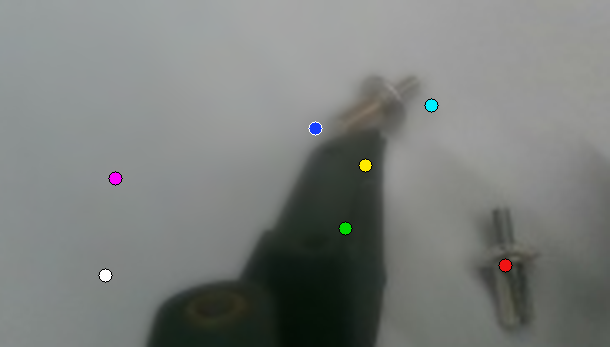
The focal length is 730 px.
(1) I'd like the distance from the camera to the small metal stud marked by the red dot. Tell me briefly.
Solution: 11 centimeters from the camera.
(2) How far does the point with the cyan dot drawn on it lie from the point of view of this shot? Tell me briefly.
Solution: Estimated at 12 centimeters.
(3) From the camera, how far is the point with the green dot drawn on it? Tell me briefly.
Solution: I'd say 7 centimeters.
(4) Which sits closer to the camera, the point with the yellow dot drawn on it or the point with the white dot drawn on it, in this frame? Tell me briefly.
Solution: The point with the yellow dot drawn on it.
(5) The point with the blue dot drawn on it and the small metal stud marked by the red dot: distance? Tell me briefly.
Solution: Best guess: 4 centimeters.
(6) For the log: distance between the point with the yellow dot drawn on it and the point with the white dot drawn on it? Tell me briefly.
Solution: My estimate is 5 centimeters.
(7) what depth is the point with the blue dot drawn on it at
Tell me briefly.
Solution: 12 centimeters from the camera.
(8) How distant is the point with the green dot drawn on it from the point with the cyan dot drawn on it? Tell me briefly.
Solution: approx 5 centimeters
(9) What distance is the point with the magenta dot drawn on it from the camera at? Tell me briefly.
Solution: That's 12 centimeters.
